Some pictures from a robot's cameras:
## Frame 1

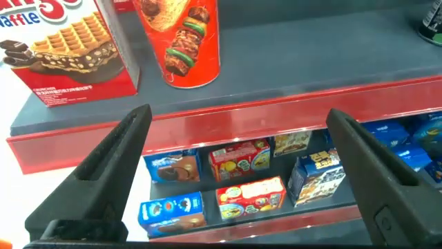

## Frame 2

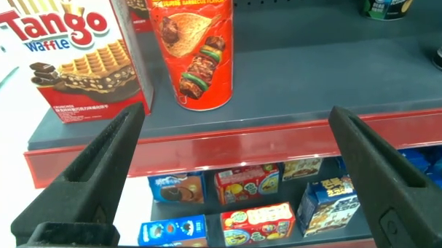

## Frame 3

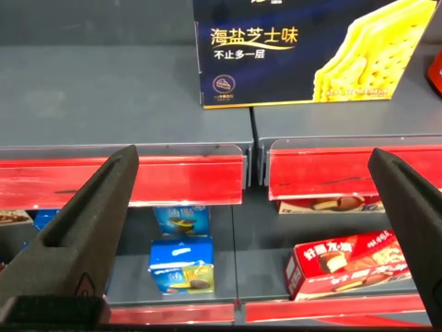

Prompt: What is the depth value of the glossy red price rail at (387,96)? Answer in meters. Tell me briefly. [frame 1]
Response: It's about 0.226 meters away.

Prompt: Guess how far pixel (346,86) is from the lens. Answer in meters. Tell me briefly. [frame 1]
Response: Depth: 0.226 meters.

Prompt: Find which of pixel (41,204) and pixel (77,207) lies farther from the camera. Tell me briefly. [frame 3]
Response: Pixel (41,204) is the more distant one.

